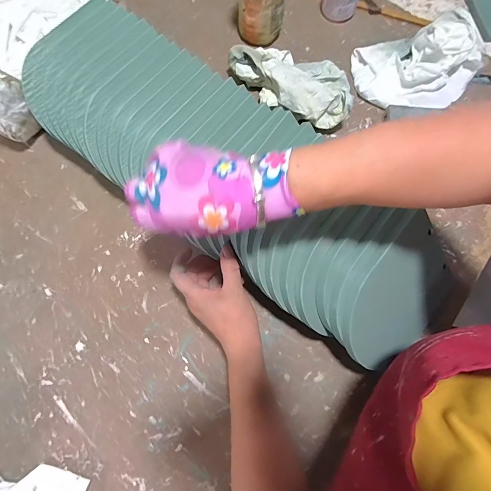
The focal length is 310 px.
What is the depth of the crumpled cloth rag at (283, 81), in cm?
46.7
